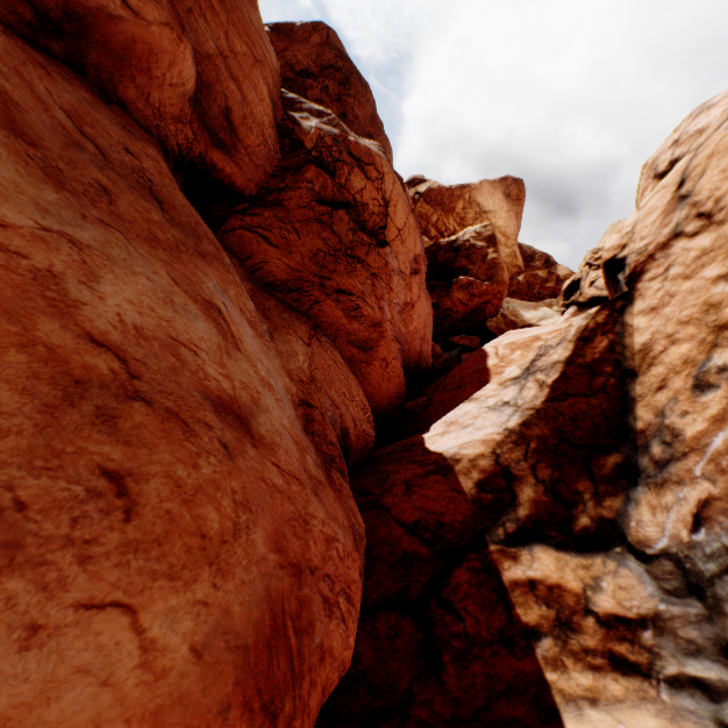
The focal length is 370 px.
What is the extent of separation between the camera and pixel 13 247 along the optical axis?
428 cm

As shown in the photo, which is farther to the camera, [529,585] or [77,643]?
[529,585]

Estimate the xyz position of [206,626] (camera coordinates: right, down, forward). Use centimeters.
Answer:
(-160, 266, 378)

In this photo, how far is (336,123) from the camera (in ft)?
67.7

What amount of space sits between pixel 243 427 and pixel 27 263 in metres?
3.24

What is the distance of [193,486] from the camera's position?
417 centimetres

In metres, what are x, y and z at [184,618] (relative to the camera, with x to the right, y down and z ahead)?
(-1.73, 2.45, 3.59)

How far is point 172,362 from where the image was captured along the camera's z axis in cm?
526

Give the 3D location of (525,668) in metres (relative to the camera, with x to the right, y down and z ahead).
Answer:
(3.21, 6.07, 7.46)

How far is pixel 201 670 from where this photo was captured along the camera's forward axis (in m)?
3.65

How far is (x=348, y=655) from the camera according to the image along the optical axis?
5.53 m

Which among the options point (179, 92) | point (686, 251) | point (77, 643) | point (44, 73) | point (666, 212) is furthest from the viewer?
point (179, 92)

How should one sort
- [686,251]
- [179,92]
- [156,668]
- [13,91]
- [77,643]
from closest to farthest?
[77,643] < [156,668] < [13,91] < [686,251] < [179,92]

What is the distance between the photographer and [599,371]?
34.2 feet

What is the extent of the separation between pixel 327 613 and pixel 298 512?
1.39 m

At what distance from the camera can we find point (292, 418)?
7.34 metres

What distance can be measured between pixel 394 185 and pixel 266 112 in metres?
7.90

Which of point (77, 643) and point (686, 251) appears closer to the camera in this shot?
point (77, 643)

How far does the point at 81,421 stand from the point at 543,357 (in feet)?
36.9

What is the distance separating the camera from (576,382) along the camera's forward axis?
34.4 feet

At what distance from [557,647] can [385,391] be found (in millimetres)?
8966

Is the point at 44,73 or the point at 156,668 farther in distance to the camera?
the point at 44,73

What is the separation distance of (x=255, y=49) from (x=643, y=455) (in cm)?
2138
